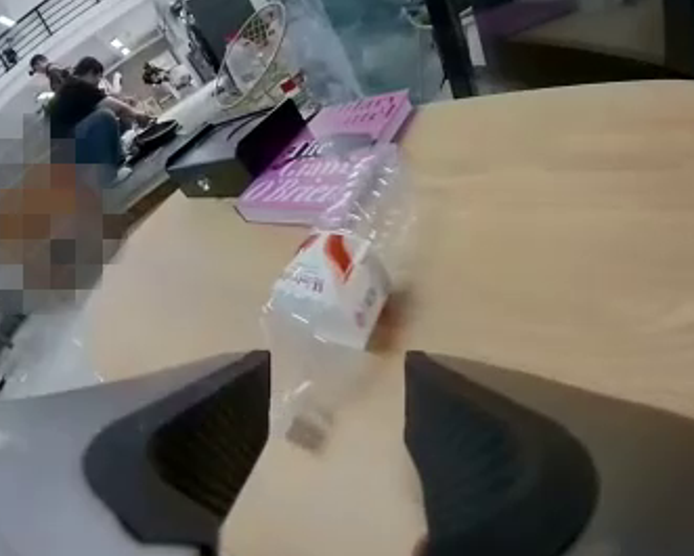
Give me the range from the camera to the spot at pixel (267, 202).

13.6 inches

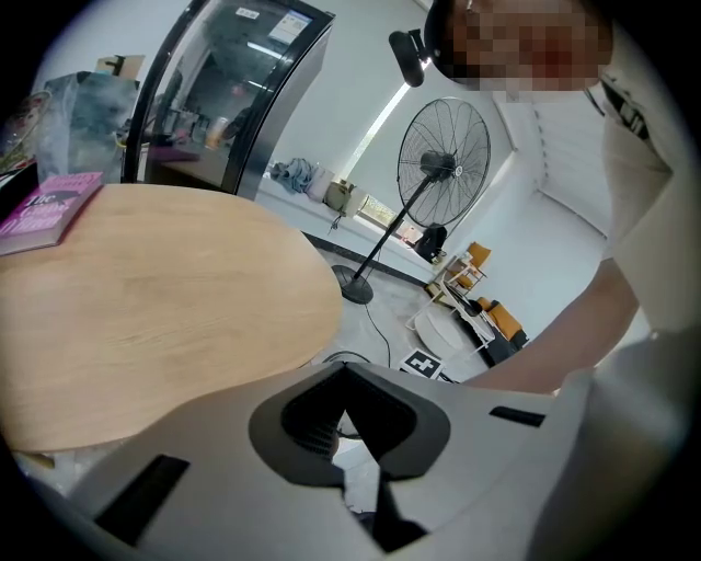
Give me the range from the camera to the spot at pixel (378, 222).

71.9 inches

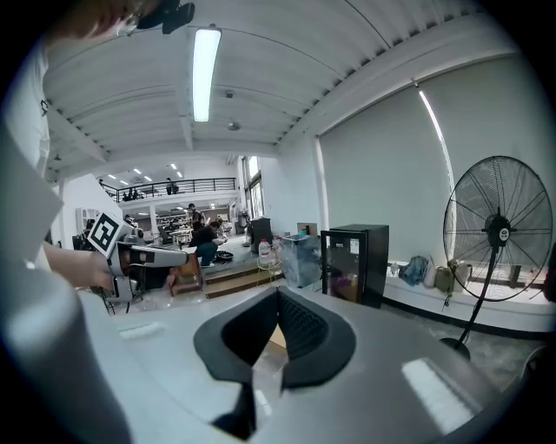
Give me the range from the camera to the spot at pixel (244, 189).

230.1 inches

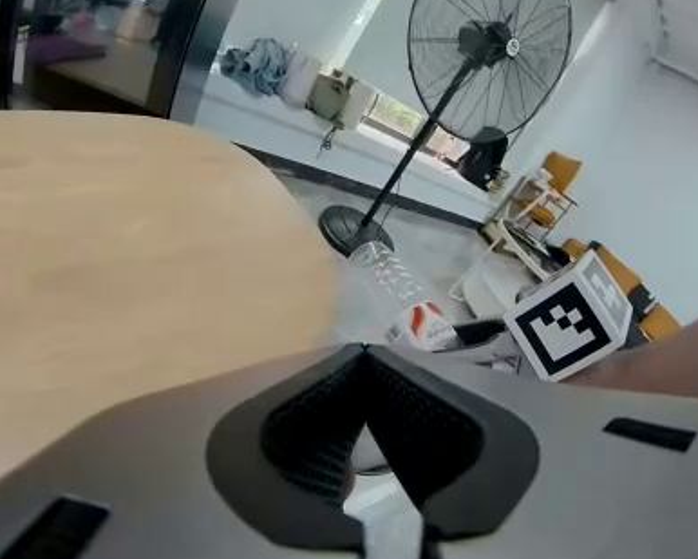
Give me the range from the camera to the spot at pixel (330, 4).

36.6 inches

